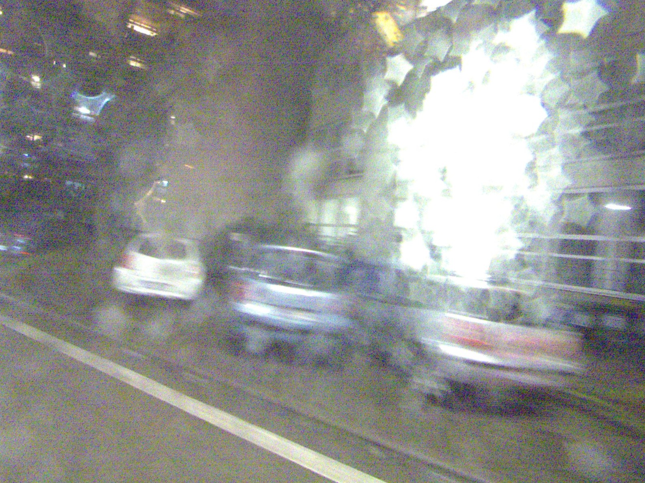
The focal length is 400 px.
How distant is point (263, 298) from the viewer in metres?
5.12

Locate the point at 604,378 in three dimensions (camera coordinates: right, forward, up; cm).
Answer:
(480, 681, -225)

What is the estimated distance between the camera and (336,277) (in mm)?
5428

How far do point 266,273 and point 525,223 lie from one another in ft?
41.9

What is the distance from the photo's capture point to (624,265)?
10906 millimetres

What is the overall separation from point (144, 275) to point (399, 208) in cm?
1319

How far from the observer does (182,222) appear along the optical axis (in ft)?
67.1

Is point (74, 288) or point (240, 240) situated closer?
point (74, 288)

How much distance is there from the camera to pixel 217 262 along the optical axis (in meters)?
14.8

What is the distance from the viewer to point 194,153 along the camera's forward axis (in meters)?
20.6

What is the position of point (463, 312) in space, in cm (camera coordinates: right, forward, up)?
(157, 447, -77)

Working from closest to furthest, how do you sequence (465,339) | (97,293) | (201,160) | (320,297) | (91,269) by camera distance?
(465,339)
(320,297)
(97,293)
(91,269)
(201,160)

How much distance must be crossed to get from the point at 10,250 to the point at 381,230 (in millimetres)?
13626

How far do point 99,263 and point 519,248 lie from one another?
13062mm

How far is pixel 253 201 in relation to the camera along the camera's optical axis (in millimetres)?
22532

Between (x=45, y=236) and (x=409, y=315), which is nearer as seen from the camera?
(x=409, y=315)

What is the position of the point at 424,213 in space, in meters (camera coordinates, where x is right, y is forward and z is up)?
(4.35, 17.06, 1.15)

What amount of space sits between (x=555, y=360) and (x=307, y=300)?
2.96 m

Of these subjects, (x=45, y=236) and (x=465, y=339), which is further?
(x=45, y=236)

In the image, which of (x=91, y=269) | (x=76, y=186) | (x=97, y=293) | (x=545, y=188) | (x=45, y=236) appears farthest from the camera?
(x=76, y=186)

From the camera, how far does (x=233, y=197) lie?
21899mm

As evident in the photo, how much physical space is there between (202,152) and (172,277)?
14.1 meters

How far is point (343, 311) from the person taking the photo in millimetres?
5382
